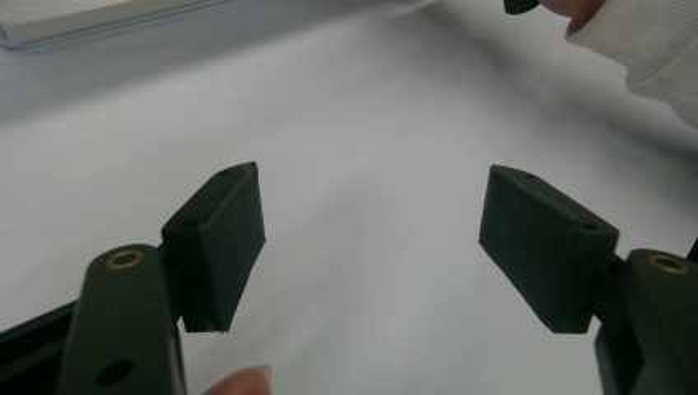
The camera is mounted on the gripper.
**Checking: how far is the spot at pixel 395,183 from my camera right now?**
7.7 in

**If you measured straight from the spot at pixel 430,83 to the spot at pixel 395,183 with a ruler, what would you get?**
3.6 in

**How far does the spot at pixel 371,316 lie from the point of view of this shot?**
6.1 in

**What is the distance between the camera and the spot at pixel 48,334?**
2.5 in

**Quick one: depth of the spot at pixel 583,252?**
2.9 in

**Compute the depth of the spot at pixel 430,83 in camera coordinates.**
9.7 in

